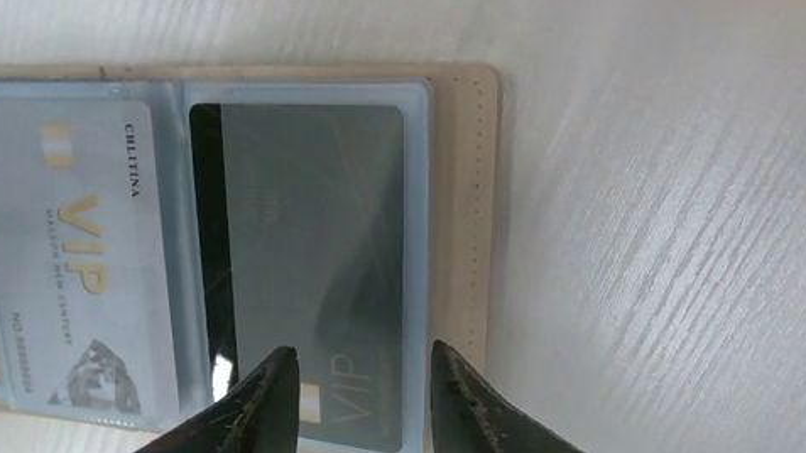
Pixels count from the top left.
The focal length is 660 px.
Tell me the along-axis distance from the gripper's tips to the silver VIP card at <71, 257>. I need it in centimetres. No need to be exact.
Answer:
Approximately 4 centimetres
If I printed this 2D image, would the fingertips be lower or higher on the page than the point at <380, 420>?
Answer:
Higher
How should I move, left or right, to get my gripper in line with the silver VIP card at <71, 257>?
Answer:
Left
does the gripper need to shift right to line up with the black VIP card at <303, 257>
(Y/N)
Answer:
N
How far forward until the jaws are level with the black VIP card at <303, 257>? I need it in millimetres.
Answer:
Approximately 27 millimetres
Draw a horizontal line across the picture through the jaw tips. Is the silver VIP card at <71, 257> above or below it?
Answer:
Above
